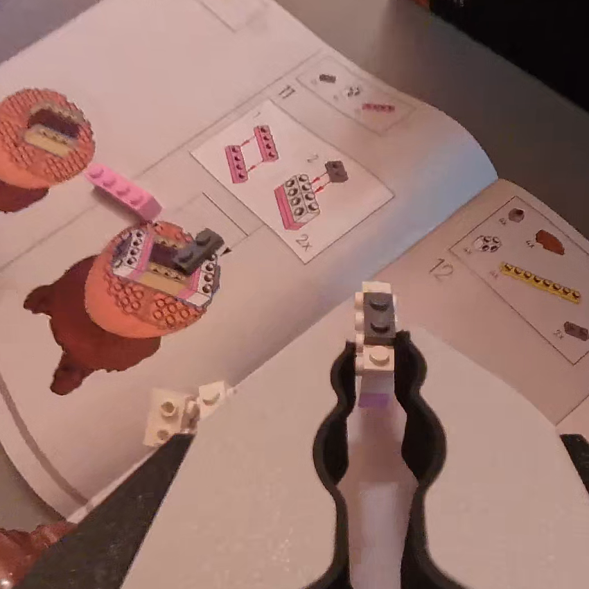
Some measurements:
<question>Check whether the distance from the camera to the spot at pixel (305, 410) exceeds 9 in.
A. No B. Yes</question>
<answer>A. No</answer>
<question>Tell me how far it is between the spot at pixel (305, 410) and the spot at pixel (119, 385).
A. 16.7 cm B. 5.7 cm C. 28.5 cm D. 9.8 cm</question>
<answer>D. 9.8 cm</answer>
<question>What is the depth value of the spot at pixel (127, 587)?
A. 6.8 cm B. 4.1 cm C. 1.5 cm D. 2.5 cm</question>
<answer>A. 6.8 cm</answer>
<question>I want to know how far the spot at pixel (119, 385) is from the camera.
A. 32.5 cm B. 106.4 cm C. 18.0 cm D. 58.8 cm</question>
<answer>C. 18.0 cm</answer>
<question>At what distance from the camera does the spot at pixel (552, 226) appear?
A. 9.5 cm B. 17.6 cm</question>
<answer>B. 17.6 cm</answer>
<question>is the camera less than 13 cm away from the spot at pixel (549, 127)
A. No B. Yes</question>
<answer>A. No</answer>
